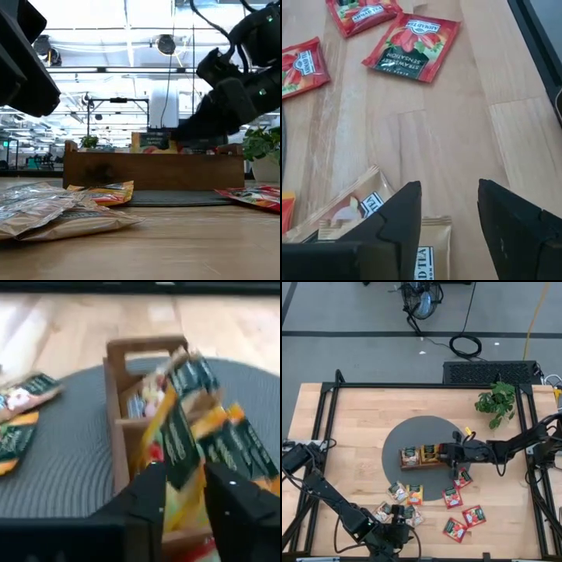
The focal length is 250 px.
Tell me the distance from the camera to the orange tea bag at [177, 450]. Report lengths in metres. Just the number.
0.131
